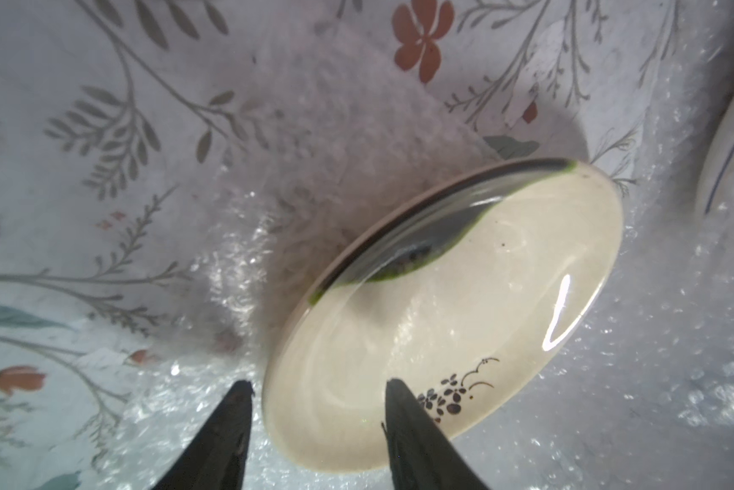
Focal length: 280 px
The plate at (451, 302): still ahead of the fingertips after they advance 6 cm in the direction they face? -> Nope
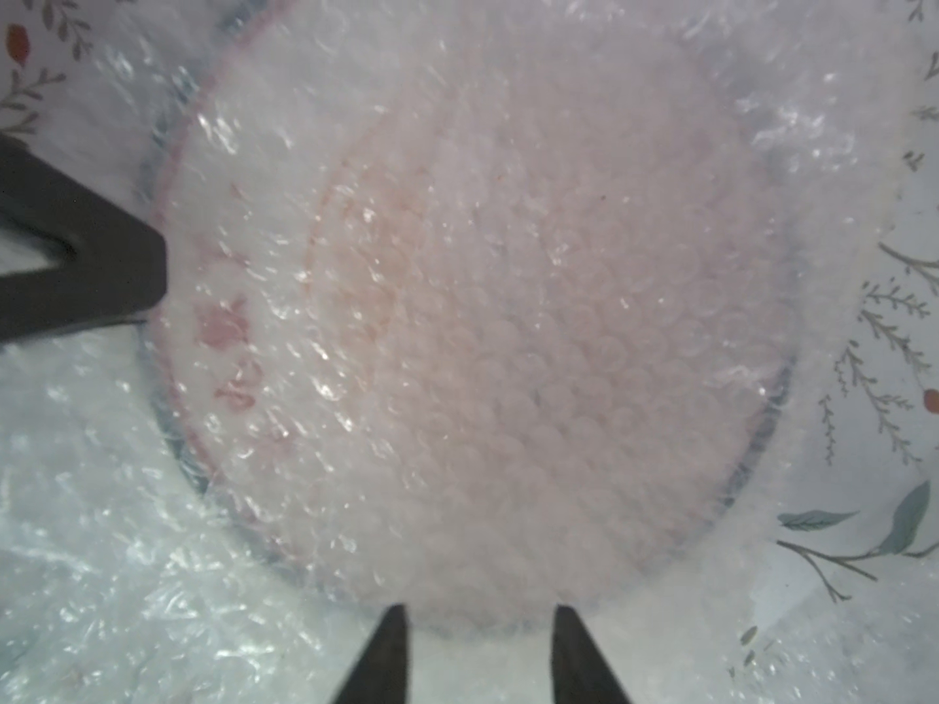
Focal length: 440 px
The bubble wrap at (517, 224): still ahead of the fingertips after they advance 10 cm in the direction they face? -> Nope
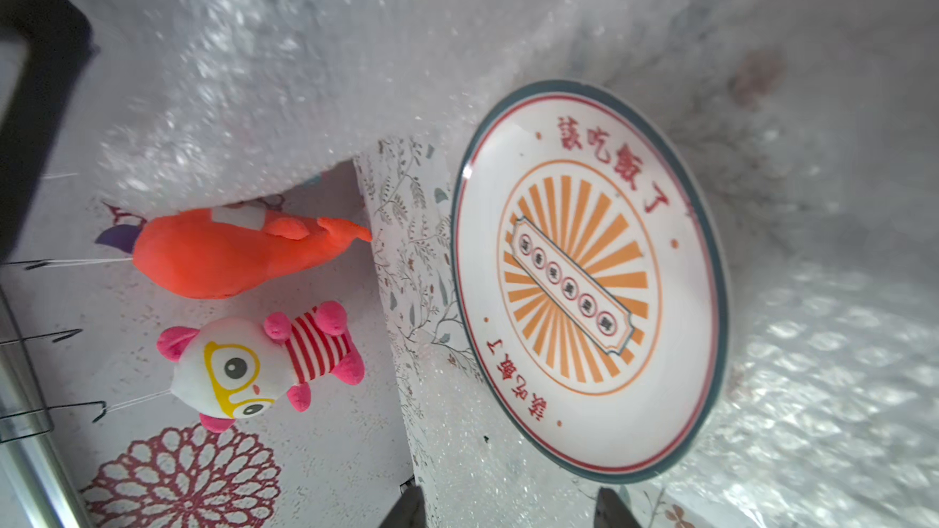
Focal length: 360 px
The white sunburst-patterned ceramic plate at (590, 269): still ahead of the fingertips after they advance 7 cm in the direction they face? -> Yep
